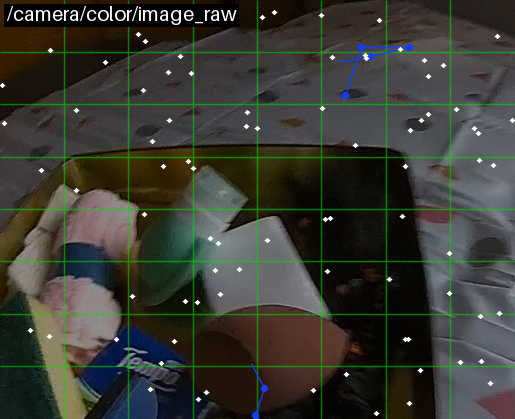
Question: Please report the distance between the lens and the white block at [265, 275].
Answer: 26.5 cm

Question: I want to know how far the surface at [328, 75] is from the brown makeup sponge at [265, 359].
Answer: 46.2 cm

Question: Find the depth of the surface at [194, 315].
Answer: 28.5 cm

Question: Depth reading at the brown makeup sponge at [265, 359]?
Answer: 18.4 cm

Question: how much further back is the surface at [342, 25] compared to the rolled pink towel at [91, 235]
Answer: 50.8 cm

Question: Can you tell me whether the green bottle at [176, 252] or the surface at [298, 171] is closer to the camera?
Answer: the green bottle at [176, 252]

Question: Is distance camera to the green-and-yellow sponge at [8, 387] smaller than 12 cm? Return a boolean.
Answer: false

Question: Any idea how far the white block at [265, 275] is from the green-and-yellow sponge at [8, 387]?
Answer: 15.4 cm

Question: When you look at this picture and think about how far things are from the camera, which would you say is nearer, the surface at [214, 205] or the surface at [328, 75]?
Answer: the surface at [214, 205]

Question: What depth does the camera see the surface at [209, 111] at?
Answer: 53.0 cm

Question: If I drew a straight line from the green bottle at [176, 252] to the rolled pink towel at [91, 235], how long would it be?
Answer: 6.8 cm

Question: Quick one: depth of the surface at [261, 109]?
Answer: 51.4 cm

